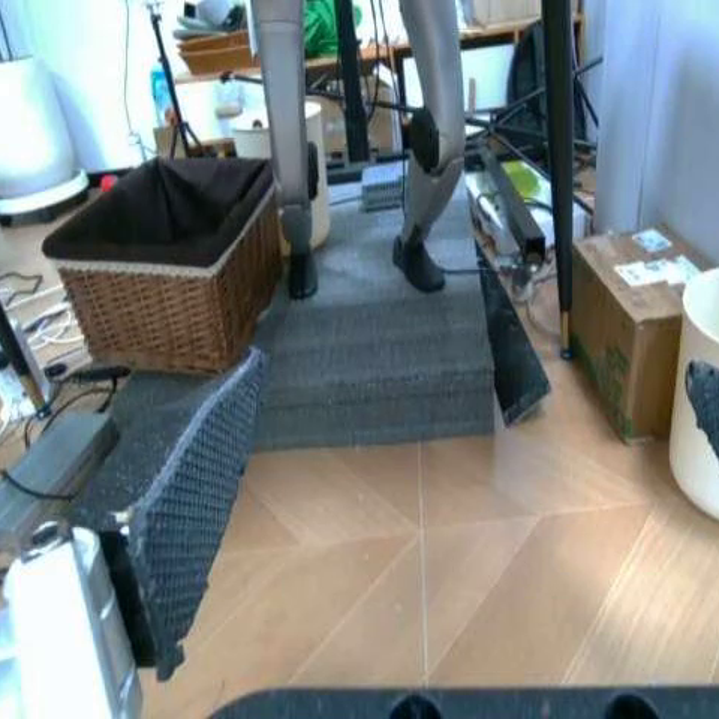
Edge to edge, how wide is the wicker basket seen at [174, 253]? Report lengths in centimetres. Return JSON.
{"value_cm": 48.9}
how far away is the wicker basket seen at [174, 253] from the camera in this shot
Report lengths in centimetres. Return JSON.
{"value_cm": 91.3}
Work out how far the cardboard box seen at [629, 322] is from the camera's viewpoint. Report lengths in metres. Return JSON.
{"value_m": 0.850}
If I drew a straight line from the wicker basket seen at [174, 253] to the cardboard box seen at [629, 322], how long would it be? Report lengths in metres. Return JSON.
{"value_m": 0.839}
